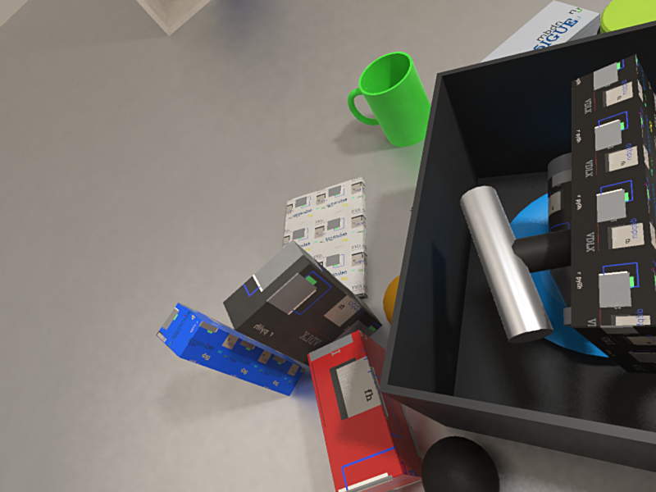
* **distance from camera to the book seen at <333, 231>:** 58.5 centimeters
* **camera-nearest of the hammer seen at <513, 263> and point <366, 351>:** the hammer seen at <513, 263>
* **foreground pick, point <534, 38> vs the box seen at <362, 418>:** the box seen at <362, 418>
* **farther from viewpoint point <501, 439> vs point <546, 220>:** point <546, 220>
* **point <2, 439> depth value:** 75.3 centimeters
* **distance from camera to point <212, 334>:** 39.1 centimeters
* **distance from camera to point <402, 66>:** 57.1 centimeters
